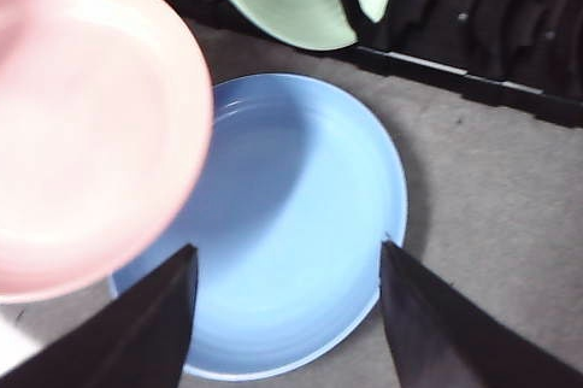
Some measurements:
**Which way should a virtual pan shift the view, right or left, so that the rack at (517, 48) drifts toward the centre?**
right

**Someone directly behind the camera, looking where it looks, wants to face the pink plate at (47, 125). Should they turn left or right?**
left

